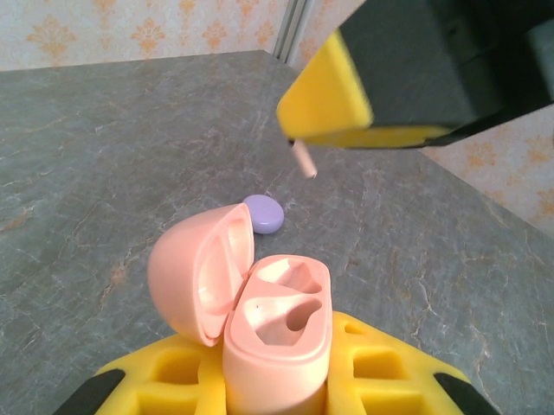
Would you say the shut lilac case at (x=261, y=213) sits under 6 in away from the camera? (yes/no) No
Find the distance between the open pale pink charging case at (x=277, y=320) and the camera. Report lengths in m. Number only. 0.073
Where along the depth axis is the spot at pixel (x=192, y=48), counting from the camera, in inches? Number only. 24.8
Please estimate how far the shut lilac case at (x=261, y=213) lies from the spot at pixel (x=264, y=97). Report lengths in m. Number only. 0.312
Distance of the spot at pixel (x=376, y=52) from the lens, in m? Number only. 0.114
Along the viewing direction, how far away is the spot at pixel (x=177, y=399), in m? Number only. 0.055
